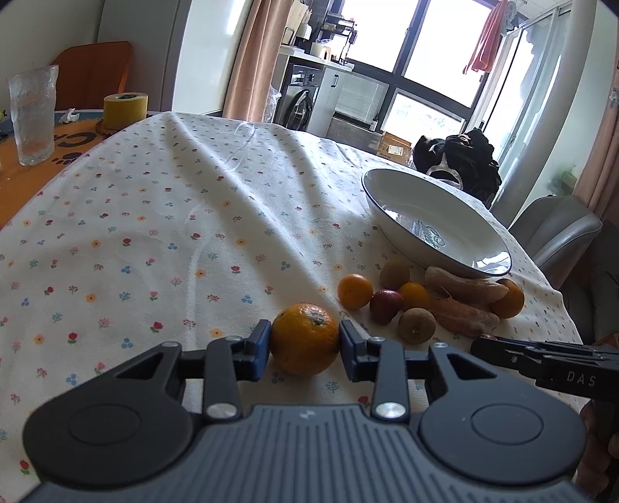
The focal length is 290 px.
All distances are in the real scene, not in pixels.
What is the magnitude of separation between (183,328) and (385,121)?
116.51 inches

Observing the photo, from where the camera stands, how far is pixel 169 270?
188mm

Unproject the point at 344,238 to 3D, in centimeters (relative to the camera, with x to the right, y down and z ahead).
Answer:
(3.7, -1.9, 27.5)

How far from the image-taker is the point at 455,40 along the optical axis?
1.824 meters

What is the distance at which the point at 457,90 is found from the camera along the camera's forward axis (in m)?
2.138

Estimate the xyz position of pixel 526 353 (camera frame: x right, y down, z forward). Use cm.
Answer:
(14.8, 6.4, 14.3)

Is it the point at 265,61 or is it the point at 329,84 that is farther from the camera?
the point at 329,84

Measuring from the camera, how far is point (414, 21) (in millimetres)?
1897

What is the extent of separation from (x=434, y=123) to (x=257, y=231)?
2899 mm

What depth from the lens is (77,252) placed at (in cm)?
16.7

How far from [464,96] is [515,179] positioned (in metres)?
1.661

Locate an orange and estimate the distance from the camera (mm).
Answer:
[305, 339], 126 mm

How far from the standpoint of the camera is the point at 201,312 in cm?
17.2

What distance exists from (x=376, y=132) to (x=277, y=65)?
1500 mm

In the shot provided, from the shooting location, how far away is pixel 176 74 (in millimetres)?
737

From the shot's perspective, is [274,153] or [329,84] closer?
[274,153]

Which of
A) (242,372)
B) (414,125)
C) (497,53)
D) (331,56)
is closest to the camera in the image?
(242,372)

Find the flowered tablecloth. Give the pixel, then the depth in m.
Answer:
[155,217], 0.221 m

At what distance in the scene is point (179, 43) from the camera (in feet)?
2.189
